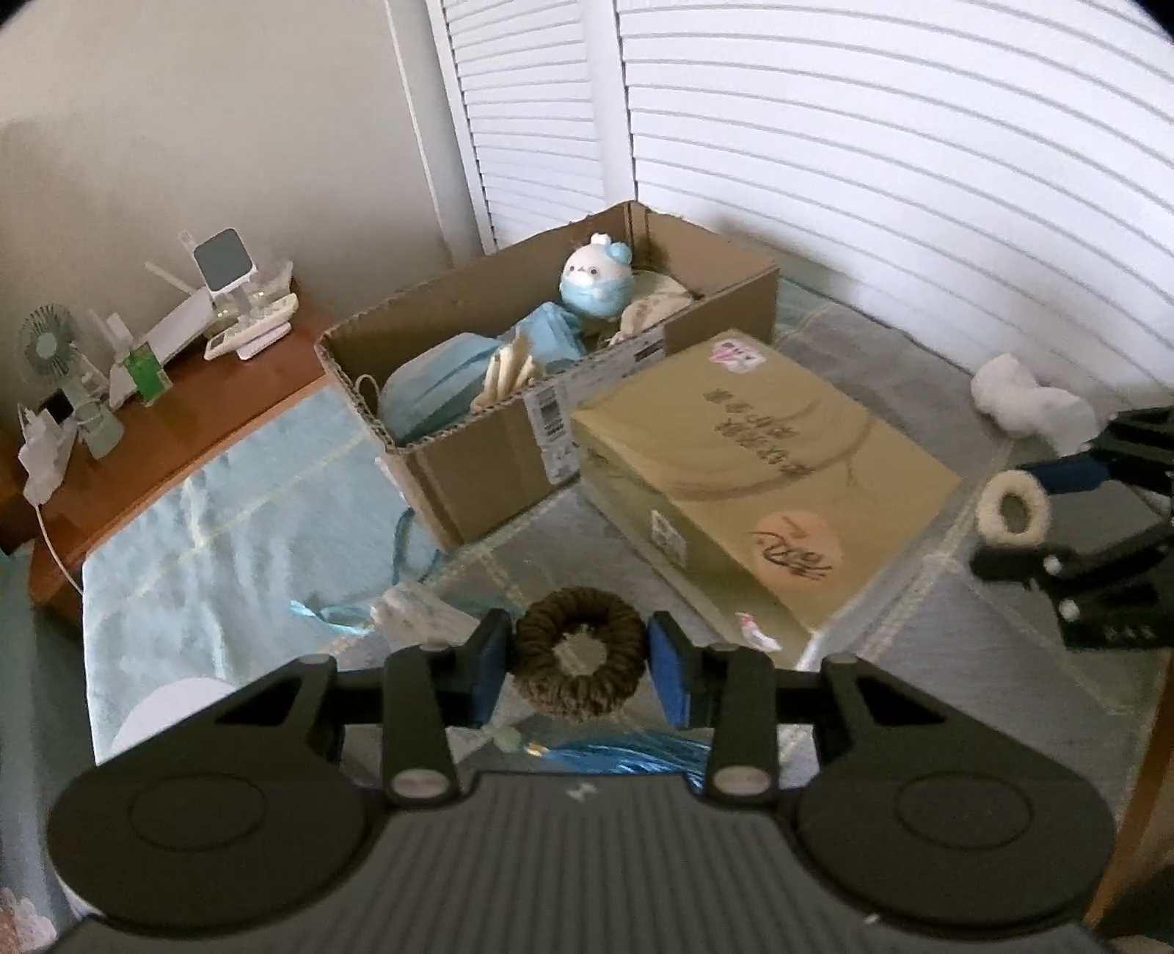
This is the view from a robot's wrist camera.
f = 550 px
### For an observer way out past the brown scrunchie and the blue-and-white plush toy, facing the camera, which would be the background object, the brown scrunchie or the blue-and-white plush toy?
the brown scrunchie

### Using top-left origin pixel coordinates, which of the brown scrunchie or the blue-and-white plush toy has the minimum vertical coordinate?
the blue-and-white plush toy

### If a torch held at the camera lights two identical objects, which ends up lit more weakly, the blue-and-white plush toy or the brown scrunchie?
the blue-and-white plush toy

